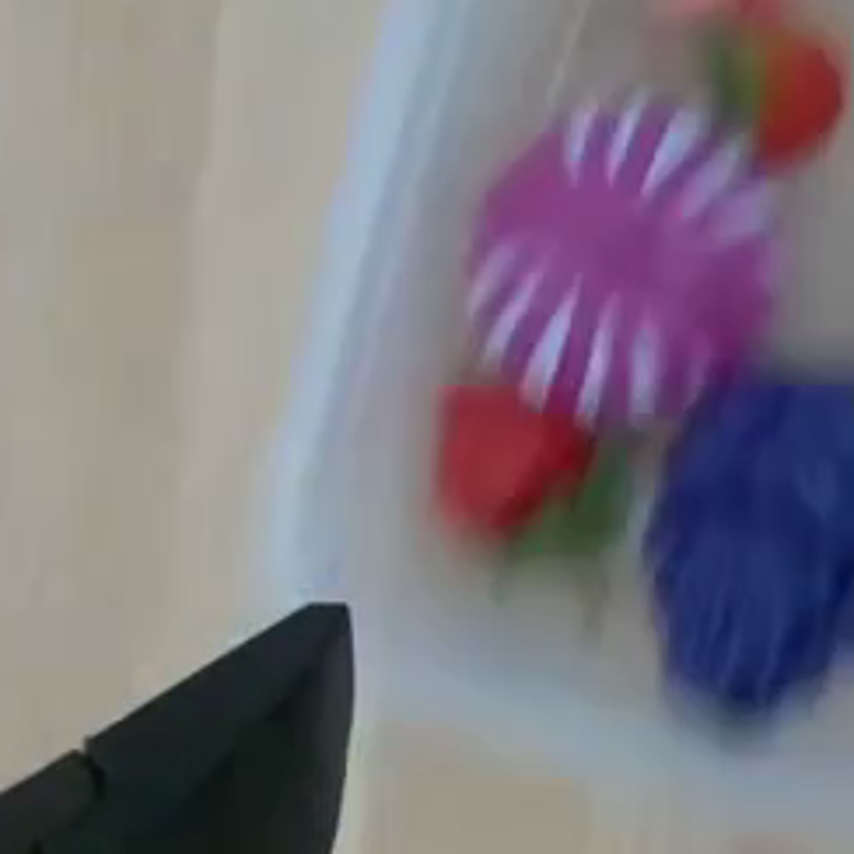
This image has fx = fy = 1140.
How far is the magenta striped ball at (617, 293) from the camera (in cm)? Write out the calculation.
True size ≈ 5.4 cm
Opposite edges: (583, 418), (669, 104)
Apparent size = √((669 − 583)² + (418 − 104)²) = 326 px
Depth = focal length × true size ÷ apparent size = 1140 × 5.4 ÷ 326 = 18.9 cm
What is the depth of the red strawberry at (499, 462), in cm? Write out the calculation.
True size ≈ 2.5 cm
Opposite edges: (462, 529), (531, 407)
Apparent size = √((531 − 462)² + (529 − 407)²) = 140 px
Depth = focal length × true size ÷ apparent size = 1140 × 2.5 ÷ 140 = 20.4 cm
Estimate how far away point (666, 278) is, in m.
0.180
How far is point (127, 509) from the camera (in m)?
0.240
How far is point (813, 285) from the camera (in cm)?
22.0
